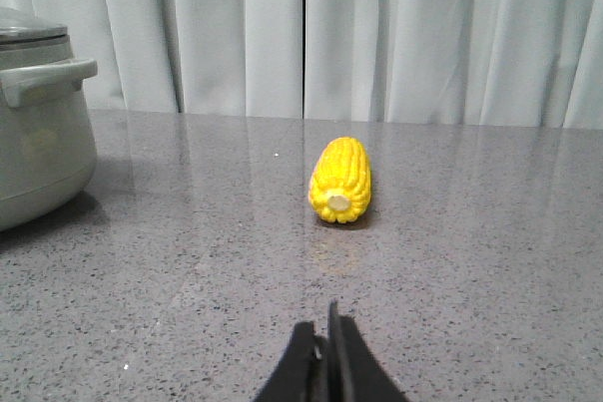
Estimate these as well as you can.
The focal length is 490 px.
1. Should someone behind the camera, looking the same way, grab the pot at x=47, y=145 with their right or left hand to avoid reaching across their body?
left
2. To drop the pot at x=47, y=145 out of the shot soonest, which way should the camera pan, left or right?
right
